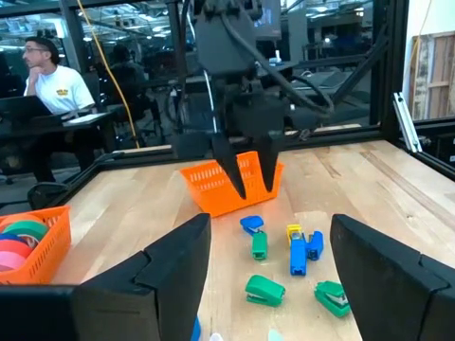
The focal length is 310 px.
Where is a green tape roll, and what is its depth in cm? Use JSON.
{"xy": [28, 230], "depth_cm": 40.4}
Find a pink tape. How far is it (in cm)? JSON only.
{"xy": [4, 260], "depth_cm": 33.9}
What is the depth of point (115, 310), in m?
0.043
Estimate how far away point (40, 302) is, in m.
0.035
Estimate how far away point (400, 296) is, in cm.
6.7
